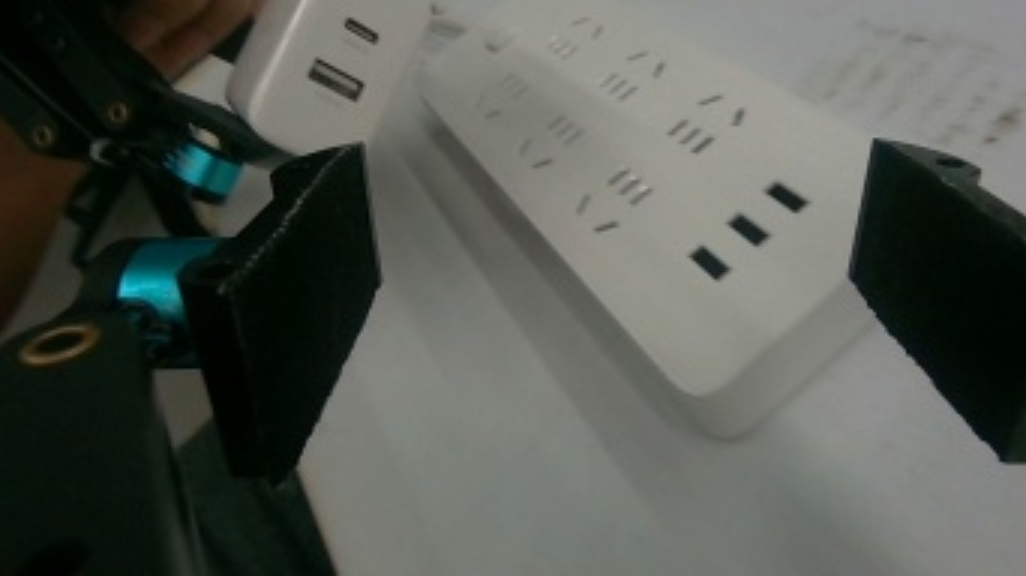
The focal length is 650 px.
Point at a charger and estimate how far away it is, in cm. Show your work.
Position in the image: (340, 25)
Endpoints: (258, 18), (395, 87)
Size in pixels = sqrt((395 - 258)**2 + (87 - 18)**2) = 153 px
Actual size ~ 3.6 cm
Distance from the camera = focal length * actual size / size in pixels = 650 * 3.6 / 153 = 15.3 cm
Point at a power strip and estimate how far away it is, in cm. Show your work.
Position in the image: (682, 178)
Endpoints: (567, 264), (776, 87)
Size in pixels = sqrt((776 - 567)**2 + (264 - 87)**2) = 274 px
Actual size ~ 8.5 cm
Distance from the camera = focal length * actual size / size in pixels = 650 * 8.5 / 274 = 20.2 cm
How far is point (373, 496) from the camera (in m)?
0.210
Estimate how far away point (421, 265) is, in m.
0.267
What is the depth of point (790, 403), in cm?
17.4
